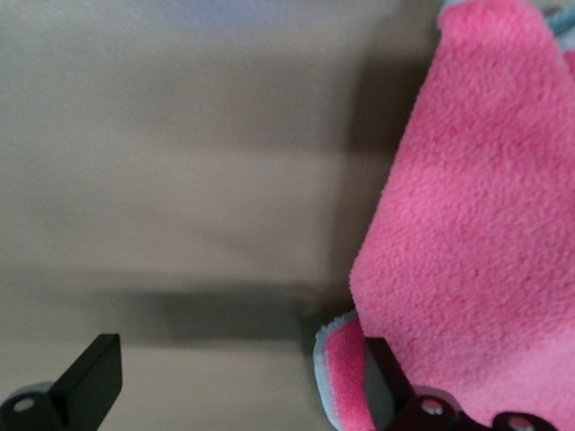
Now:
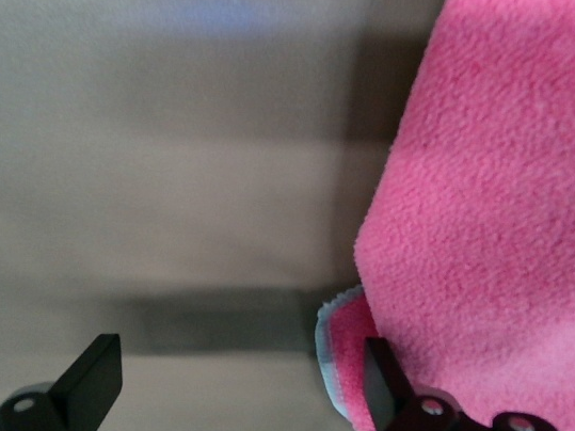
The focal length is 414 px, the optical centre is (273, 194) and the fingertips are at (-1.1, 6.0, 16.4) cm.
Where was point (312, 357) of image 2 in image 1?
[310, 371]
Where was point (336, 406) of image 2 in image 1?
[331, 421]
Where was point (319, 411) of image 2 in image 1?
[315, 423]
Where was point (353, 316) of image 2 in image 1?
[348, 338]
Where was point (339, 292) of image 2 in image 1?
[336, 316]
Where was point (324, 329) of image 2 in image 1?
[322, 349]
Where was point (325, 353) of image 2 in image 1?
[323, 372]
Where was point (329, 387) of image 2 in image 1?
[325, 403]
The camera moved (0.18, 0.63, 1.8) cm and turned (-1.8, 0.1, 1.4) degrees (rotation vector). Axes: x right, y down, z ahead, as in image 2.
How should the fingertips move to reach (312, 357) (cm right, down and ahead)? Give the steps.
Match in image 1: (310, 371)
Lens distortion: small
Corrected for the turn = (310, 371) rotated by (1.8, -0.1, -1.4) degrees = (313, 355)
Shift in y = 355 - 357 = -2 px, too small to triangulate
Depth by eye ~ 16.8 cm
Right of the camera = (x - centre x) * depth / focal length = (312 - 273) * 16.8 / 414 = 1.6 cm
Down from the camera = (y - centre y) * depth / focal length = (357 - 194) * 16.8 / 414 = 6.6 cm
From the fingertips = (right, down, depth) - fingertips = (1.6, 6.6, 16.8) - (-1.1, 6.0, 16.4) = (2.7, 0.6, 0.4) cm
If I closed now, would that point be between the fingertips? maybe
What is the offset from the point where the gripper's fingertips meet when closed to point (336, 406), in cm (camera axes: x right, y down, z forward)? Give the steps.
Match in image 1: (331, 421)
Lens distortion: small
Corrected for the turn = (331, 421) rotated by (1.8, -0.1, -1.4) degrees = (335, 403)
Shift in y = 403 - 406 = -3 px, too small to triangulate
Depth by eye ~ 16.7 cm
Right of the camera = (x - centre x) * depth / focal length = (336 - 273) * 16.7 / 414 = 2.5 cm
Down from the camera = (y - centre y) * depth / focal length = (406 - 194) * 16.7 / 414 = 8.6 cm
From the fingertips = (right, down, depth) - fingertips = (2.5, 8.6, 16.7) - (-1.1, 6.0, 16.4) = (3.6, 2.6, 0.3) cm
If I closed now, would that point be between the fingertips? no
